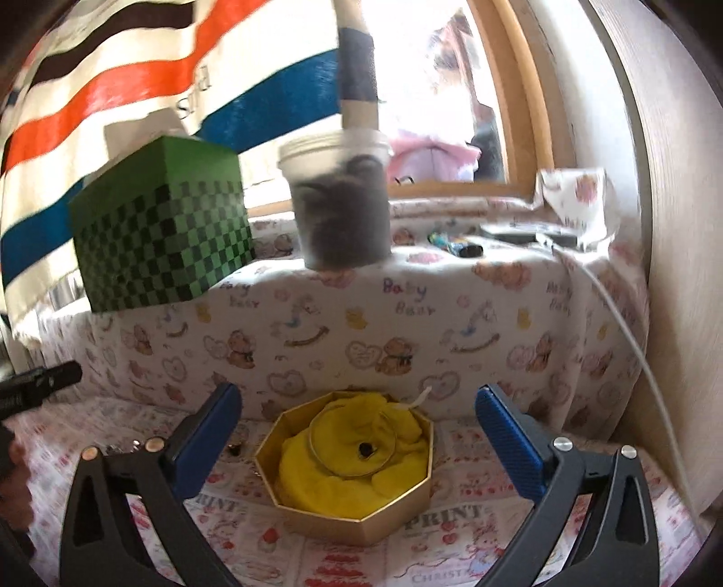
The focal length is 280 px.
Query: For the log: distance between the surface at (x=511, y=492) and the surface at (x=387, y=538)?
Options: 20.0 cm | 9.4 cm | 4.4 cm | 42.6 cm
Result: 9.4 cm
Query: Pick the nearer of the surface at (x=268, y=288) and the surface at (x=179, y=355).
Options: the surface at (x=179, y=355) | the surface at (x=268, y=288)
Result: the surface at (x=268, y=288)
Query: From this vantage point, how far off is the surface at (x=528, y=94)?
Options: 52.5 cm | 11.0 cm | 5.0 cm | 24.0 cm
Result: 24.0 cm
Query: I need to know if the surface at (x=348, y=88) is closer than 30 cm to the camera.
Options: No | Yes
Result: Yes
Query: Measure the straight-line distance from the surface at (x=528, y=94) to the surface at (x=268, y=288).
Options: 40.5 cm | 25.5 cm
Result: 40.5 cm
